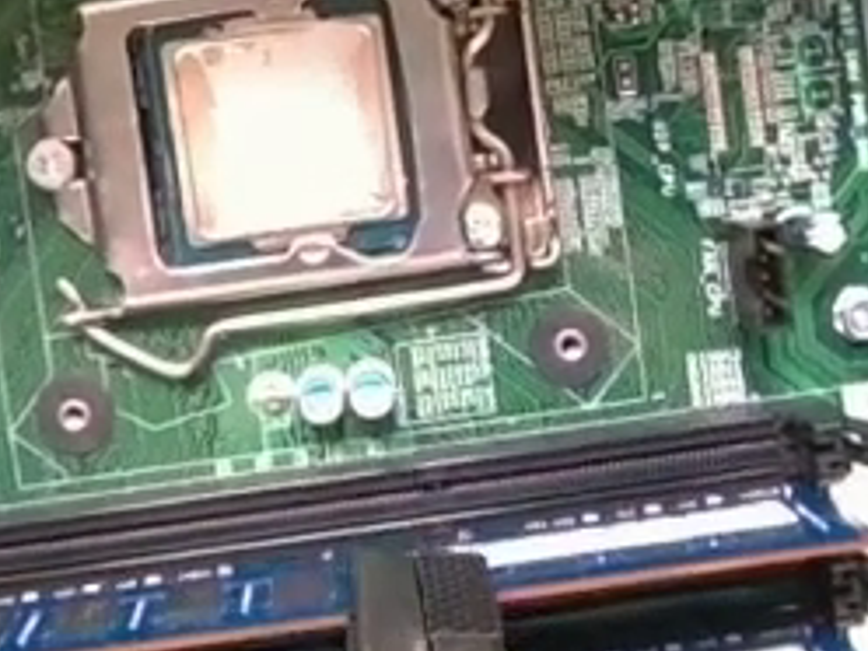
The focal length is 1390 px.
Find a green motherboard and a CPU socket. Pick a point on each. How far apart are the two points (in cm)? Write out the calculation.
Green motherboard: pixel (257, 26), depth ≈ 20.1 cm
CPU socket: pixel (320, 131), depth ≈ 20.2 cm
Gap across the image ≈ 1.8 cm
Depth gap = 20.2 - 20.1 = 0.1 cm
Straight-line distance = √(gap across the image² + depth gap²) = √(1.8² + 0.1²) = 1.8 cm
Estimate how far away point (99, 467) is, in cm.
20.9
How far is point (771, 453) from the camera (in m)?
0.202
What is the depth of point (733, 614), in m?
0.190
